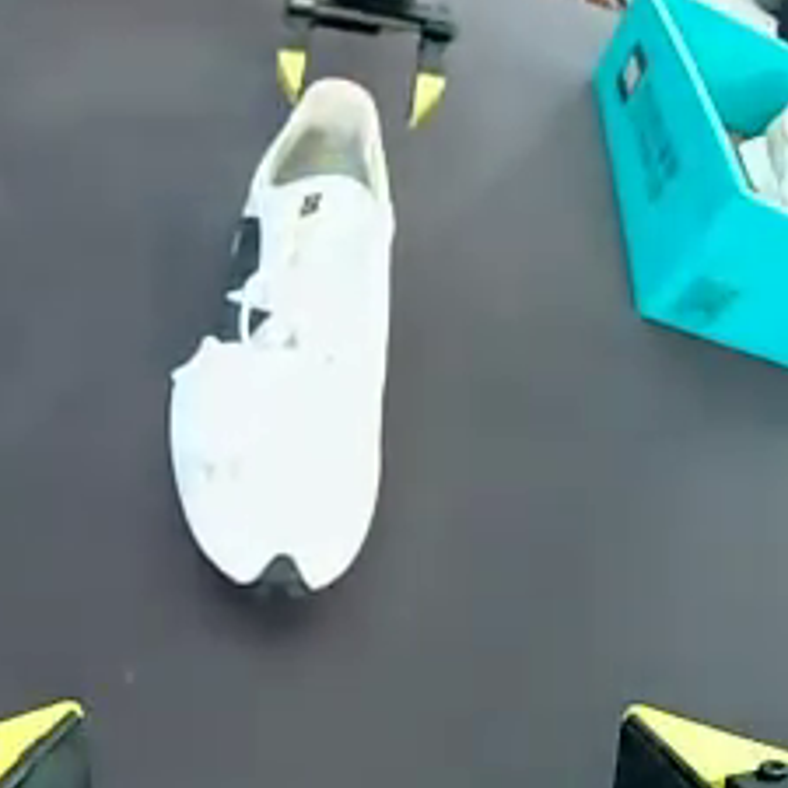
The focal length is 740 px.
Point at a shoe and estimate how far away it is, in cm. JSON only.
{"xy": [278, 397], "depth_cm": 33.5}
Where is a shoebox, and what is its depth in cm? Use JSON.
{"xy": [730, 271], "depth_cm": 46.8}
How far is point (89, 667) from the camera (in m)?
0.327
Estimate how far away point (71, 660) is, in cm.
32.7
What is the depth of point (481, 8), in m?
0.732
